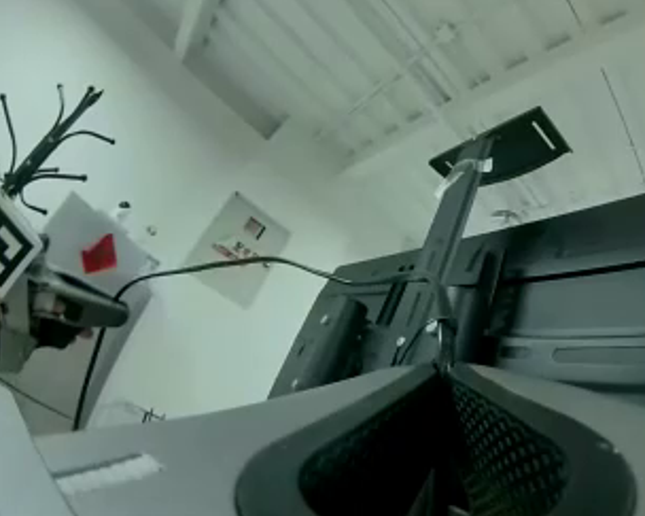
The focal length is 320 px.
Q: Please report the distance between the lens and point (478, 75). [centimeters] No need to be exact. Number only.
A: 134
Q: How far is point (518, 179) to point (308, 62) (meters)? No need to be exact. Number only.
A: 1.59
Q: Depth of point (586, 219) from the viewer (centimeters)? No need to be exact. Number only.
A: 31
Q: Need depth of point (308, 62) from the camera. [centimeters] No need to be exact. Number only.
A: 189
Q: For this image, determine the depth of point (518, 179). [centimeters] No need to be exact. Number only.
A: 177
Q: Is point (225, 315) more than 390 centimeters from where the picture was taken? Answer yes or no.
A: no
